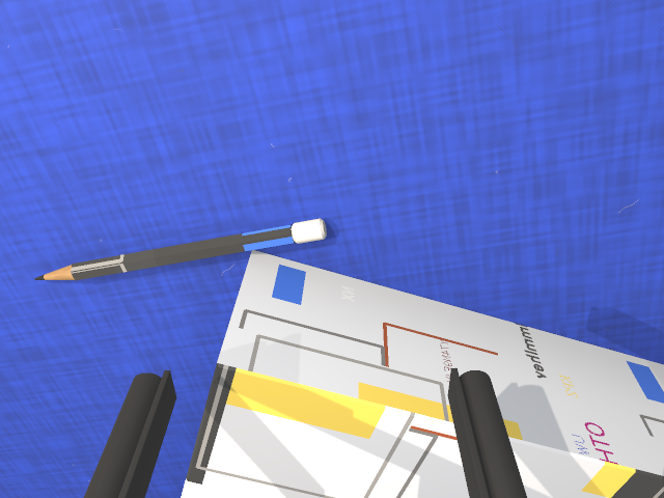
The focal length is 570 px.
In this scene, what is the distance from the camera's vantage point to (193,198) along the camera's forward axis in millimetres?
213

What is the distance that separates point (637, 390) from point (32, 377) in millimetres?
266

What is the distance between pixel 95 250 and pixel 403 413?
0.14 m

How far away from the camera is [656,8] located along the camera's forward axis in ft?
0.56

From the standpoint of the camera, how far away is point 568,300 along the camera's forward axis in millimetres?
229

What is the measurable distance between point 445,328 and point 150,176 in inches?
4.92

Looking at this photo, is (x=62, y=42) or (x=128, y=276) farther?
(x=128, y=276)

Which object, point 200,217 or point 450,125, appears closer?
point 450,125

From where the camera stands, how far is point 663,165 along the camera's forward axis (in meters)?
0.20

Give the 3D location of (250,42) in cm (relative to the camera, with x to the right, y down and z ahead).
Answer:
(-2.6, -6.6, 18.1)

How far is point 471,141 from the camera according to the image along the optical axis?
195mm

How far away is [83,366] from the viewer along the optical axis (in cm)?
26.3

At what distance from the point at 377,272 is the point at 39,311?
148mm

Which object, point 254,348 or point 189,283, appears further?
point 189,283

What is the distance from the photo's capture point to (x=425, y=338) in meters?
0.21

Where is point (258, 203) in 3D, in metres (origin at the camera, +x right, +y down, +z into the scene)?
(-0.027, -0.017, 0.212)

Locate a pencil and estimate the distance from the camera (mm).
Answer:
[192, 251], 216 mm

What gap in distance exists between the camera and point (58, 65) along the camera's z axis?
18.8 centimetres
